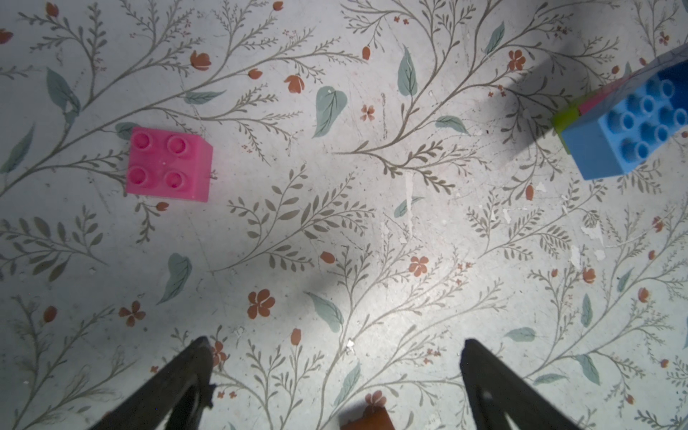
Find the gripper displacement, left-right and up-down in the camera view, that aligns it with the pink lego brick at <170, 157>.
0.09 m left / 0.06 m up
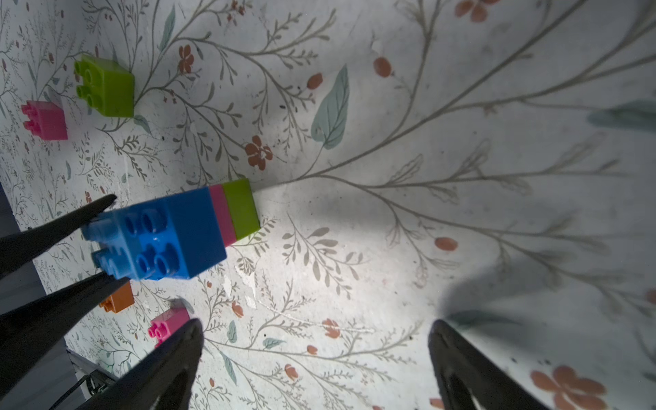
Find the gripper displacement, left-right and up-down in the camera view, that aligns it with the small blue brick at <158, 238>.
0.07 m left / 0.03 m up
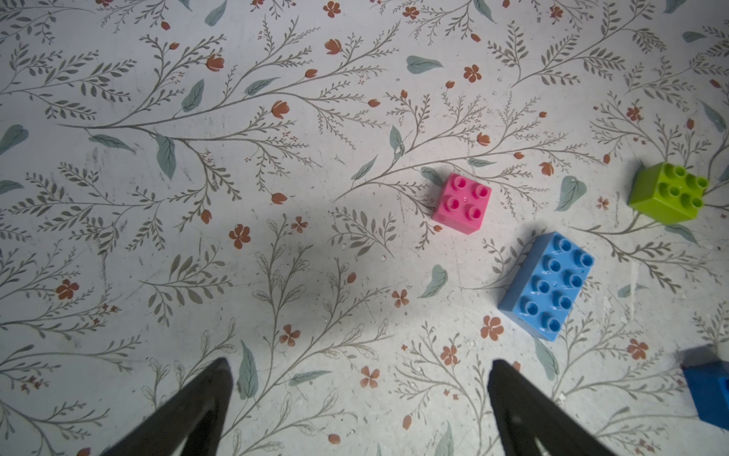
Find the gripper displacement, left-right and up-down in the camera view, that aligns it with the lego at <464, 197>.
0.07 m right / 0.02 m up
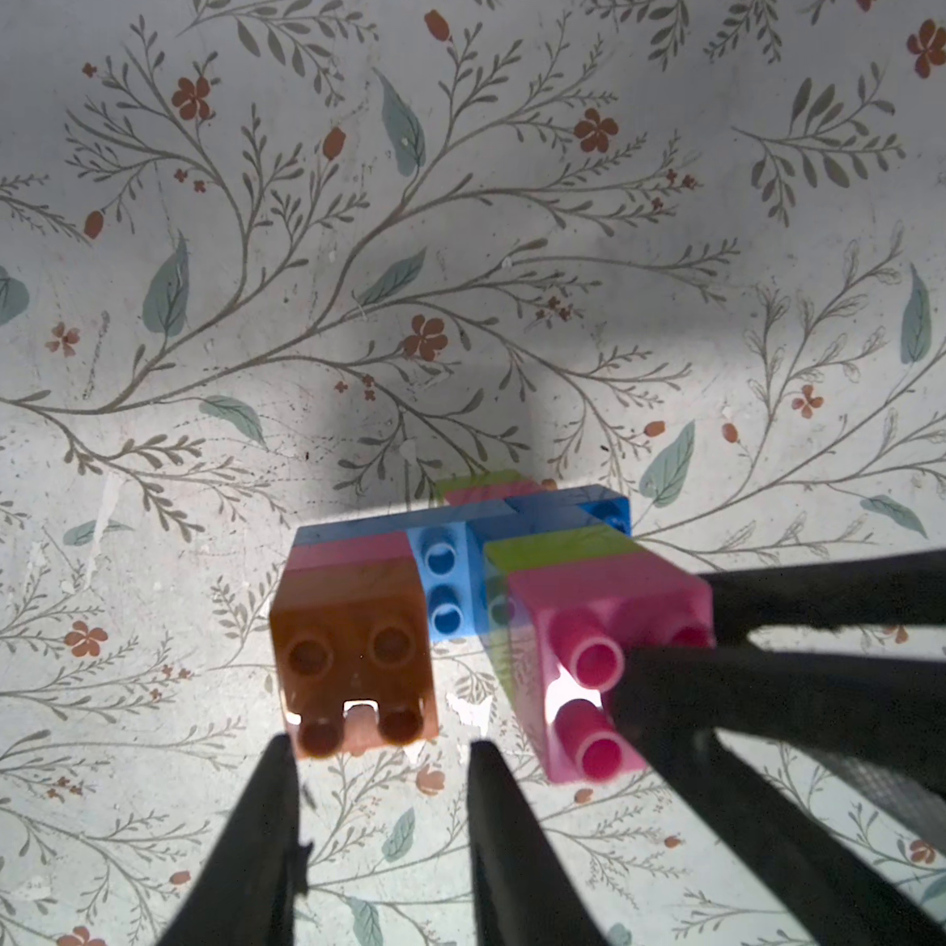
Find the gripper displacement, left-right and up-down in the camera view, that aligns it with the pink lego brick at <602, 607>.
0.03 m right / 0.02 m up
